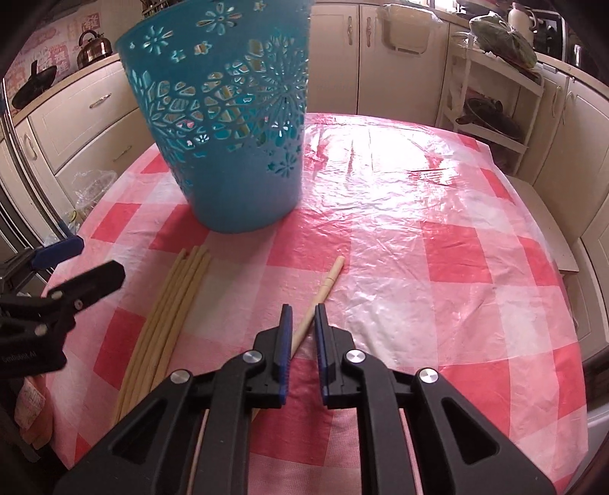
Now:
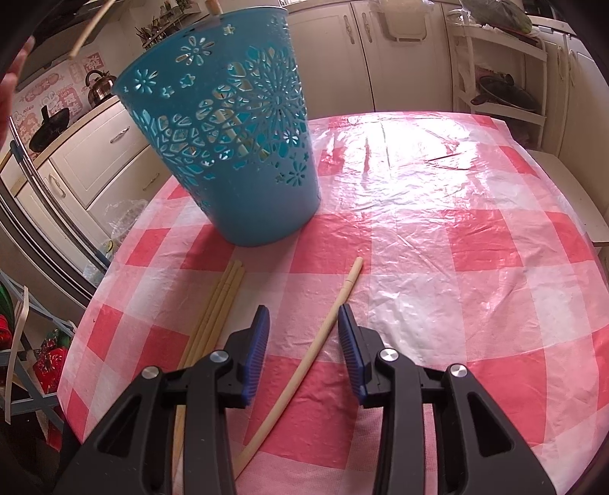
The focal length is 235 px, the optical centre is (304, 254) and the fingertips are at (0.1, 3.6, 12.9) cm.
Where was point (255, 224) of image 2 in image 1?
[236, 210]
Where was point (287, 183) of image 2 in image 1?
[276, 173]
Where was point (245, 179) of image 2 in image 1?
[236, 163]
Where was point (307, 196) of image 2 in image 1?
[292, 189]
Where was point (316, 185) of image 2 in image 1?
[301, 179]
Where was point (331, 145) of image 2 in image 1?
[316, 141]
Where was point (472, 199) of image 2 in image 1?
[450, 214]
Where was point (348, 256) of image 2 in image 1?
[327, 255]
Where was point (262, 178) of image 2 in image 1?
[253, 164]
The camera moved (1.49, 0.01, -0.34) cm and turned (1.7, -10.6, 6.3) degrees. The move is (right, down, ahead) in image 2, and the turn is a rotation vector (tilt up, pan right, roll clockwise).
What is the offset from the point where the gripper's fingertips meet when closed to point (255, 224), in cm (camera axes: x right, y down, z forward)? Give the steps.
Same point in image 1: (236, 210)
Lens distortion: too large to triangulate
Depth ~ 16.5 cm
Right of the camera = (x - centre x) * depth / focal length = (255 - 304) * 16.5 / 235 = -3.4 cm
Down from the camera = (y - centre y) * depth / focal length = (224 - 254) * 16.5 / 235 = -2.1 cm
Offset = (right, down, depth) - fingertips = (-3.4, -2.1, 16.5) - (0.1, 3.6, 12.9) = (-3.5, -5.7, 3.6) cm
Between the fingers? no
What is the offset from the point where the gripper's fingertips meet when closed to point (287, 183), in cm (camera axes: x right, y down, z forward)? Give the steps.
Same point in image 1: (276, 173)
Lens distortion: small
Without the rotation = (276, 173) rotated by (-1.7, 10.6, -6.3) degrees = (311, 182)
Shift in x = 311 - 287 = 24 px
Pixels from centre = 311 - 304 = 7 px
Depth = (focal length * move right - pixels from centre * move ahead) / shift = (235 * 1.49 - 7 * (-0.34)) / 24 = (350.15 - (-2.38)) / 24 = 352.53 / 24 = 14.7 cm
Right of the camera ~ -1.1 cm
Down from the camera ~ -4.6 cm
Offset = (right, down, depth) - fingertips = (-1.1, -4.6, 14.7) - (0.1, 3.6, 12.9) = (-1.2, -8.2, 1.8) cm
Between the fingers? no
